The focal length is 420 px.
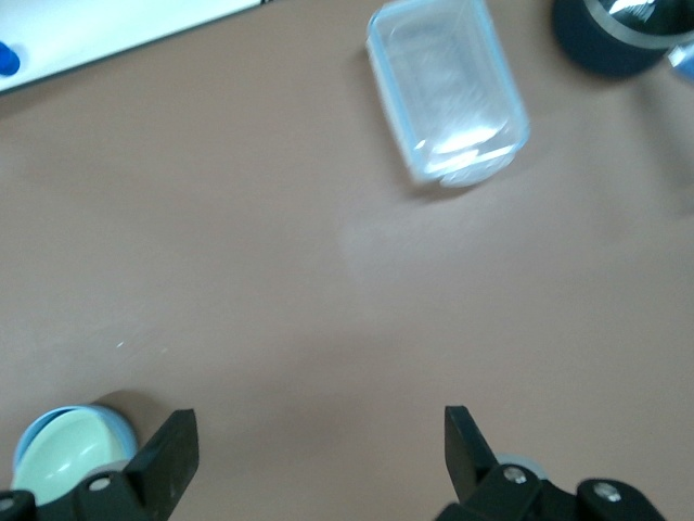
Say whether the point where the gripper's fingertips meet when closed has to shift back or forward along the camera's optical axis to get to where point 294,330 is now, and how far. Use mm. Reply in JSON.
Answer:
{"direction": "forward", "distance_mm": 364}

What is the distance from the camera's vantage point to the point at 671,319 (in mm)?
511

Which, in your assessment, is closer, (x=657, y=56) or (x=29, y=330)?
(x=657, y=56)

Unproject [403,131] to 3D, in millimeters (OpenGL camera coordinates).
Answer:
(60, 145, -467)

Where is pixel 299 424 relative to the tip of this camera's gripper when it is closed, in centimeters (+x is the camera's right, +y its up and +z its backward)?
(-5.2, -14.4, -36.1)

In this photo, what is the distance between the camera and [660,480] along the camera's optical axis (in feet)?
1.660

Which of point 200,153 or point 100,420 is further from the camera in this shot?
point 200,153

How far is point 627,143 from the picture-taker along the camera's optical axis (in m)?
0.519

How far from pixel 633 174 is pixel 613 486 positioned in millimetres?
541

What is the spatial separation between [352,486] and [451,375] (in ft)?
0.610

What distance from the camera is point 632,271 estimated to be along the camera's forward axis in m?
0.515

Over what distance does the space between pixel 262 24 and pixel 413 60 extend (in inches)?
8.21

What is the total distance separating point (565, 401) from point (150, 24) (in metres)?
0.716

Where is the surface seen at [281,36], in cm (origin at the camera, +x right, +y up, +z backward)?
(-8.8, 29.2, -53.9)

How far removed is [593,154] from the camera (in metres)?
0.521

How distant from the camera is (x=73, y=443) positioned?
1.526ft

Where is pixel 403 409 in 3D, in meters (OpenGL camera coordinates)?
(0.067, -0.183, -0.520)

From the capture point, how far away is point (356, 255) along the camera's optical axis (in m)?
0.528

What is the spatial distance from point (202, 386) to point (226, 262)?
16.1 centimetres

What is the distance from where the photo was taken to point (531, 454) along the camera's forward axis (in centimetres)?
51.2

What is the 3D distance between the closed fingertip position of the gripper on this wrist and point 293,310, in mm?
370

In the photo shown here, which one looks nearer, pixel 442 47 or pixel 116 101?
pixel 442 47

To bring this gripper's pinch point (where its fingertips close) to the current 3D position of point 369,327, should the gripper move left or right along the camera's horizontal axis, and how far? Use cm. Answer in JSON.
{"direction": "right", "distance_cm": 3.5}

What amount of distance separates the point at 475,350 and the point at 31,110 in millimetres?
654

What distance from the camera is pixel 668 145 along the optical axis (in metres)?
0.518
